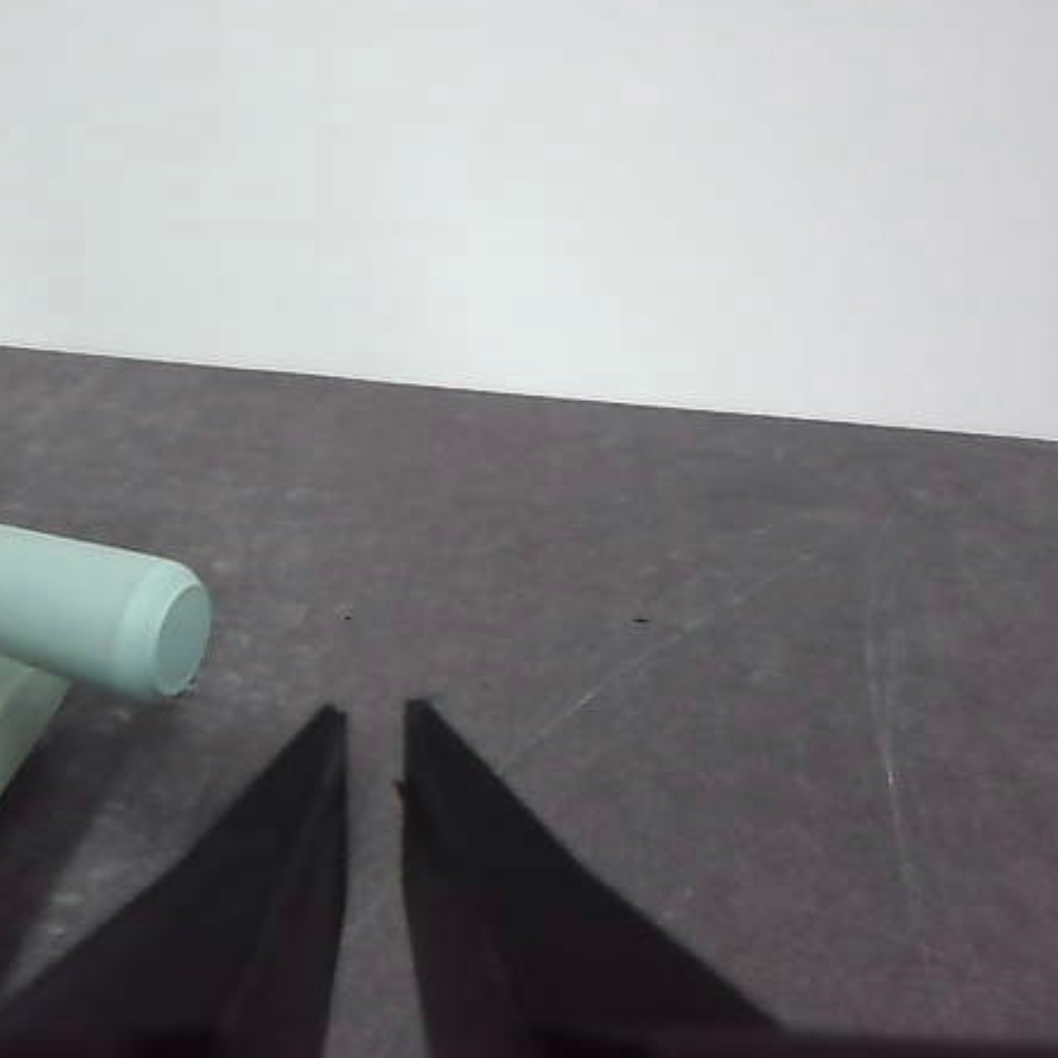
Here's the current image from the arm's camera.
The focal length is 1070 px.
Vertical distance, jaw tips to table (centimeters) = 16.1
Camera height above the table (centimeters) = 23.7
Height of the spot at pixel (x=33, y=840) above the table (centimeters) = 0.0
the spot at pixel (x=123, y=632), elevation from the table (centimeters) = 11.5
